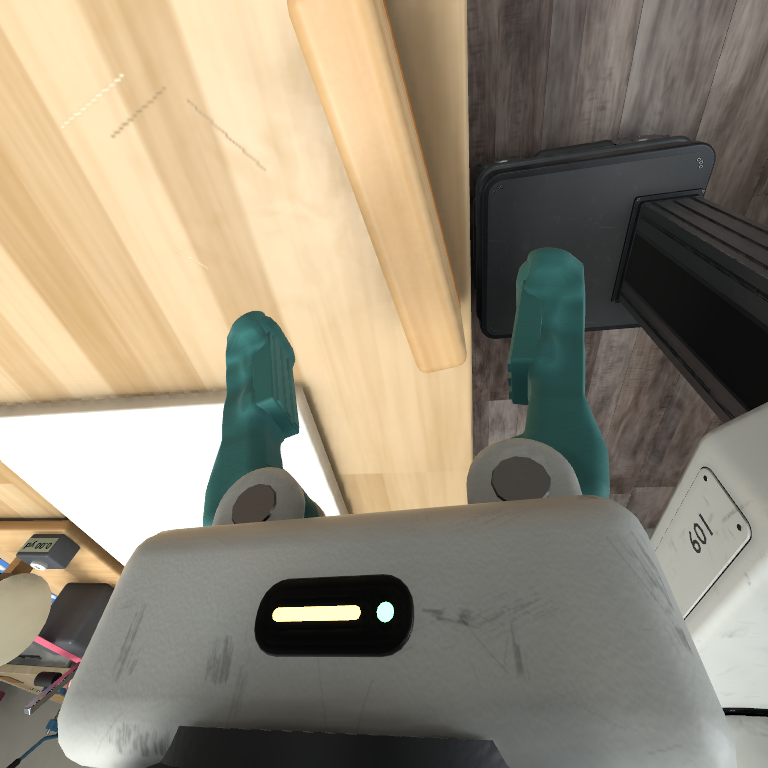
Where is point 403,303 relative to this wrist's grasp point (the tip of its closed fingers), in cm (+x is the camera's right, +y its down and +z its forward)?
(0.6, -1.5, 6.1)

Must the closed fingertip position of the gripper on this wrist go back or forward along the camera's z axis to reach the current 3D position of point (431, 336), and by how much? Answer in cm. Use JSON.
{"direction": "forward", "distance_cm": 7.1}

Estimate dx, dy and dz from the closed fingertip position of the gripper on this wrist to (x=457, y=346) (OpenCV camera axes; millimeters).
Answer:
(34, 4, 74)

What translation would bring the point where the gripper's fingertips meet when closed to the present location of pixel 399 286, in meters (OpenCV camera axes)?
(0.004, -0.022, 0.055)

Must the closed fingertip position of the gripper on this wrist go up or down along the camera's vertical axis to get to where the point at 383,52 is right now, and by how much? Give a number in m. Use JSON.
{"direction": "up", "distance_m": 0.087}

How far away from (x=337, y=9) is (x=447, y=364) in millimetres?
143

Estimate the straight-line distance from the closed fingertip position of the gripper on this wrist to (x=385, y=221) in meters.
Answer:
0.058

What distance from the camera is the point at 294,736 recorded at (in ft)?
0.110

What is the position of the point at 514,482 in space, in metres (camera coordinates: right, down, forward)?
(0.022, 0.016, 0.064)

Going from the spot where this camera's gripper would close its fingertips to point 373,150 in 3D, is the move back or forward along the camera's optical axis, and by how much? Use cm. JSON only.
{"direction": "forward", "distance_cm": 2.2}

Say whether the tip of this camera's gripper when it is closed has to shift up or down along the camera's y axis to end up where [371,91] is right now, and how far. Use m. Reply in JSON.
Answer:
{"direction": "up", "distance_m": 0.078}

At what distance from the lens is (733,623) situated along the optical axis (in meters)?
0.246

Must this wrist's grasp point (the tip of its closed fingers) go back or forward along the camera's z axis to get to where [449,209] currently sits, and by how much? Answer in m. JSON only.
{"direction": "forward", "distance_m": 0.103}

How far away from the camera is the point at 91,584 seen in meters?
0.570

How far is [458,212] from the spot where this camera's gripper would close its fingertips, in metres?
0.135

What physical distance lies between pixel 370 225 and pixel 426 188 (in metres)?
0.034

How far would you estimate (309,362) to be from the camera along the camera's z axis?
0.303 meters

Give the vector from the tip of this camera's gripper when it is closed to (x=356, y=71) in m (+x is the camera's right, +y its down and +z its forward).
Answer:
(-0.013, -0.082, 0.008)

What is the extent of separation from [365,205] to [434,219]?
3.9 centimetres

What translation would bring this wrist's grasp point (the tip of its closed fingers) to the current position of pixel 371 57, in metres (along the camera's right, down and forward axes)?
(-0.007, -0.085, 0.006)
